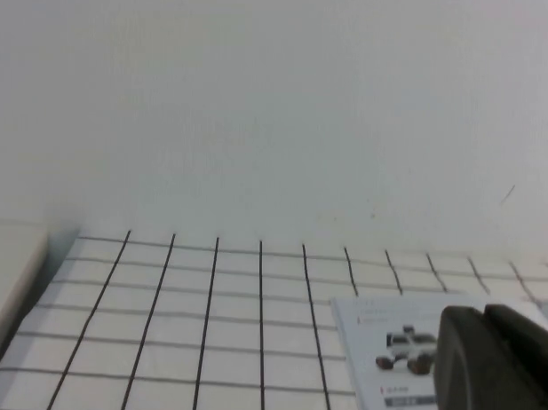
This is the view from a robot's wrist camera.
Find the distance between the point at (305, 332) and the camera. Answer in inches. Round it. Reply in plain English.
Looking through the camera, the point at (305, 332) is about 19 inches away.
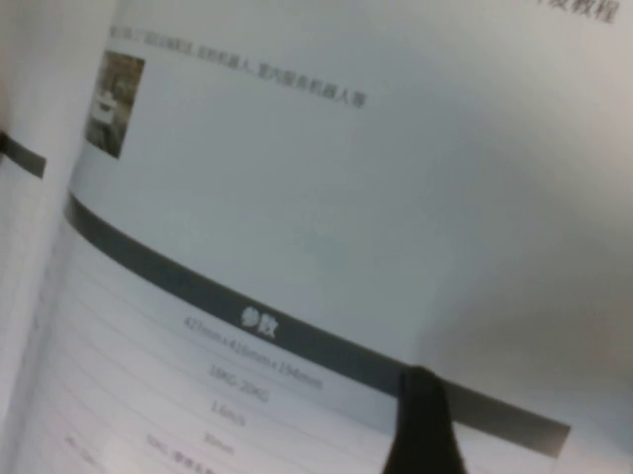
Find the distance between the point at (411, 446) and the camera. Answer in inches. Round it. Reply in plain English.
Looking through the camera, the point at (411, 446) is about 3 inches away.
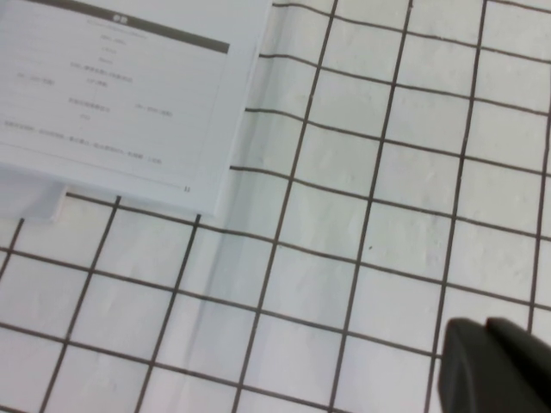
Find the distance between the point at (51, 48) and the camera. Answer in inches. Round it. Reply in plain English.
Looking through the camera, the point at (51, 48) is about 12 inches away.
